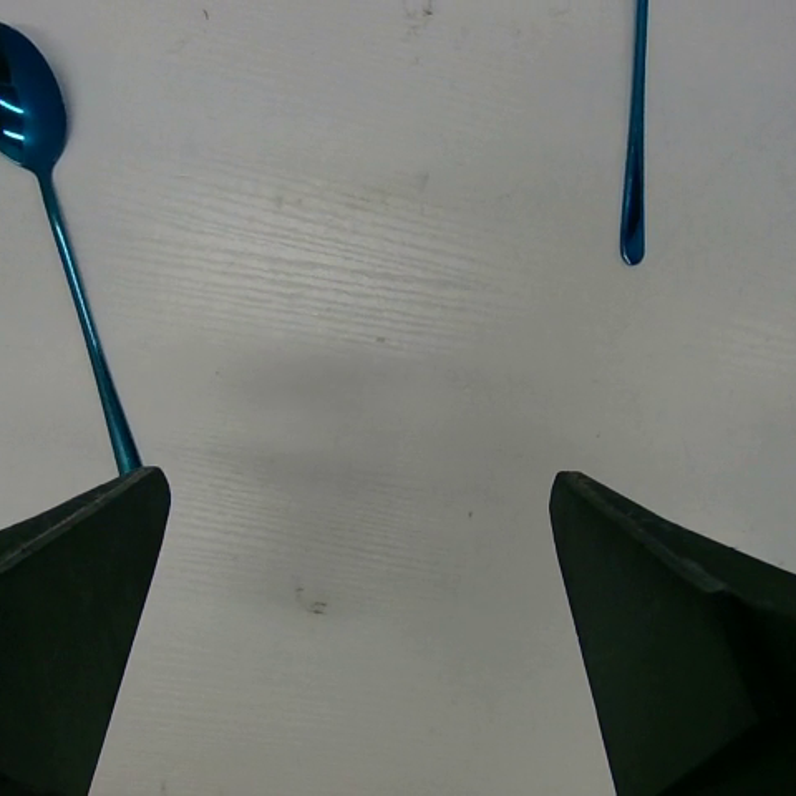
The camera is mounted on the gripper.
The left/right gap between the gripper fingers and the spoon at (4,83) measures 14.2 centimetres to the left.
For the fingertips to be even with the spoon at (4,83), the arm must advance 17.2 centimetres.
